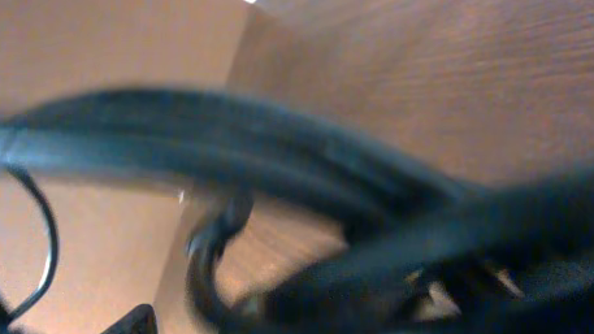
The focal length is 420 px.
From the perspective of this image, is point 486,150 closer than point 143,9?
Yes

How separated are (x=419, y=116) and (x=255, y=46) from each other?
1.634 feet

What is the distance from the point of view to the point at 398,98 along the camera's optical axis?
35.6 cm

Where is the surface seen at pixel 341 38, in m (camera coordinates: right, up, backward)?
(0.049, 0.144, -0.481)

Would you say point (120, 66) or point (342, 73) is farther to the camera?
point (120, 66)

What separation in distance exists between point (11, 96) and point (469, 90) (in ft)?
2.325

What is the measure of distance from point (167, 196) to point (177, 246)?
0.099 meters

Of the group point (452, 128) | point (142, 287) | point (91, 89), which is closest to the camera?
point (452, 128)

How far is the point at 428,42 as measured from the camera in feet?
1.137

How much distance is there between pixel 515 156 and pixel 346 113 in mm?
193

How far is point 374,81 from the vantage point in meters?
0.393

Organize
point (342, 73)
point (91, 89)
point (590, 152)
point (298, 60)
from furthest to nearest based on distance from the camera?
1. point (91, 89)
2. point (298, 60)
3. point (342, 73)
4. point (590, 152)

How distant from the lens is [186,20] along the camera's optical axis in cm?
80.8

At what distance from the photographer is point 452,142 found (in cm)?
28.9

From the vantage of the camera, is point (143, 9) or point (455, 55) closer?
point (455, 55)

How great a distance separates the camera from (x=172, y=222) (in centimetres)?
81.8

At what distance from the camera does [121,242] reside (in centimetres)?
77.7

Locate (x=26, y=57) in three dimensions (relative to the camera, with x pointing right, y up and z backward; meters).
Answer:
(-0.453, 0.183, -0.684)

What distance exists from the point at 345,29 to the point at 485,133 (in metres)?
0.255

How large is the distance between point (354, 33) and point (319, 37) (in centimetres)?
8.3

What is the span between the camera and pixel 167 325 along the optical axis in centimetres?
69.5

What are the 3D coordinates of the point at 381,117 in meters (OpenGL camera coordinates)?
(0.072, 0.042, -0.367)

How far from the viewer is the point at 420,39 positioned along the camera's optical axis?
35.6 cm
